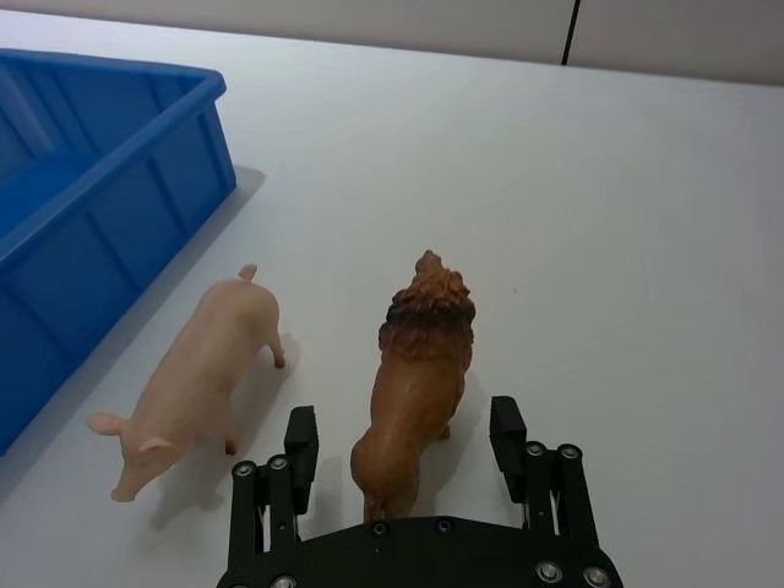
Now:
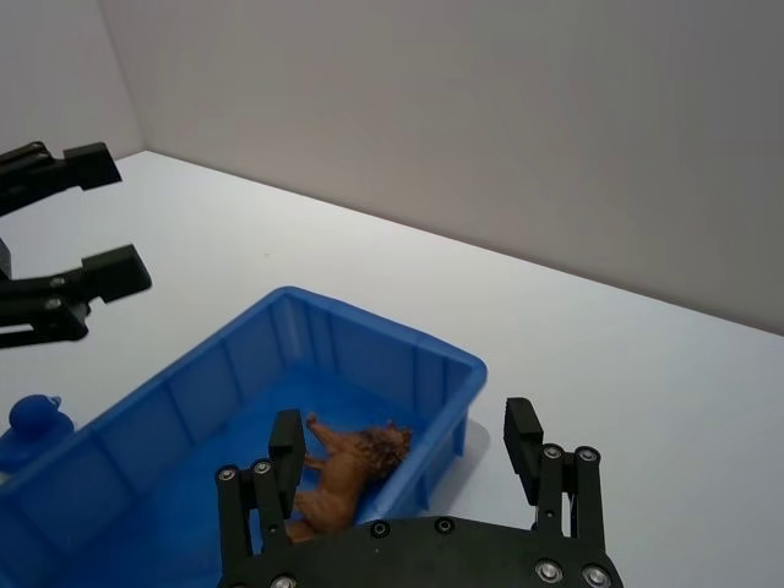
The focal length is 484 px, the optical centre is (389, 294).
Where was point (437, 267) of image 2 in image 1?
[219, 57]
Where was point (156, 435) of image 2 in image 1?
out of view
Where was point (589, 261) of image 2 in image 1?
[373, 23]
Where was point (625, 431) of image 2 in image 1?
[397, 146]
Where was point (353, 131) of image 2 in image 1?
out of view
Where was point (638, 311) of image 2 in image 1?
[421, 60]
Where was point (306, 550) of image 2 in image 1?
on the gripper
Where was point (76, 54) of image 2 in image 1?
out of view
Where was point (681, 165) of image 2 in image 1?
out of view
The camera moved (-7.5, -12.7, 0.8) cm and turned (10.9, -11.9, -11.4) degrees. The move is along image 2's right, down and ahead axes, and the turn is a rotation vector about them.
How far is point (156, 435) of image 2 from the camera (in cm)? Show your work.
In image 1: out of view, so can't triangulate
Estimated depth ≈ 30.7 cm
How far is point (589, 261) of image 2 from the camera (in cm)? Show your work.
In image 1: (373, 23)
Lens distortion: small
Without the rotation = (373, 23) rotated by (-10.9, 11.9, 11.4) degrees = (514, 140)
Shift in y = 140 - 261 = -121 px
Pixels from centre = 140 - 294 = -154 px
Depth = (focal length · move down - pixels from centre · move ahead) / shift = (484 · (-12.7) - (-154) · 0.8) / (-121) = (-6146.8 - (-123.2)) / (-121) = -6023.6 / (-121) = 49.8 cm
